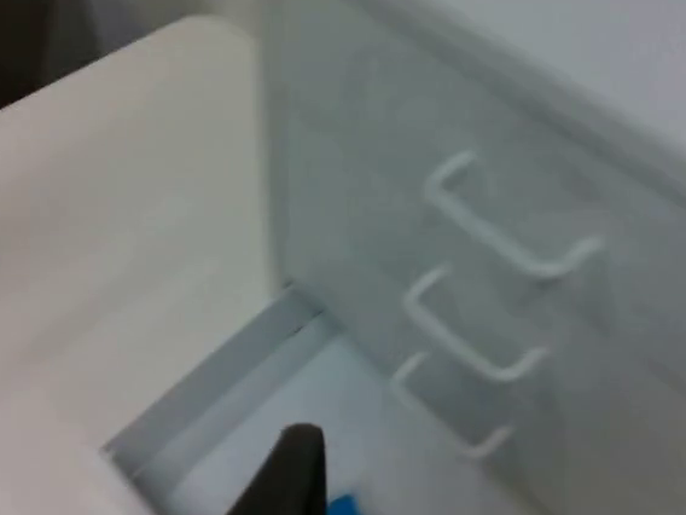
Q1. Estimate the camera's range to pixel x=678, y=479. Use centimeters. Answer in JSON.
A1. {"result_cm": 33}

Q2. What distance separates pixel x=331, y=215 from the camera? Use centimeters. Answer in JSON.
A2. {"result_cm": 41}

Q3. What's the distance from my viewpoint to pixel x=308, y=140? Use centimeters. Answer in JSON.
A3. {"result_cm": 39}

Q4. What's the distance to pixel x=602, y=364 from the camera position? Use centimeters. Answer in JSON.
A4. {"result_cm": 32}

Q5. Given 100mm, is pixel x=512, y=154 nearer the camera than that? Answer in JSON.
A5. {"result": false}

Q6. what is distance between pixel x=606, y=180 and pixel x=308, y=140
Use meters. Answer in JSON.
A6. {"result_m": 0.17}

